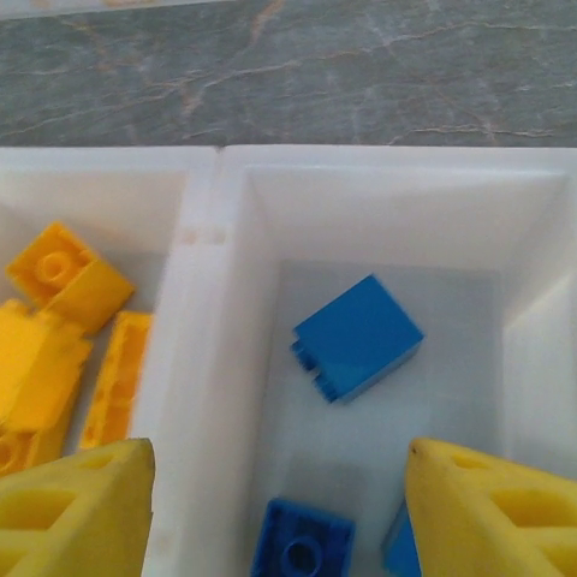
As seen in the frame, should the blue lego at <361, 335> be carried up or down to reach the blue brick at <400, 553>? -> Down
Which way, right or left, should the blue brick at <400, 553> be shifted to be centred horizontally in the image? -> Left
Tell me: which way should the gripper move sideways to line up with the blue lego at <361, 335>, left or right? -> Right
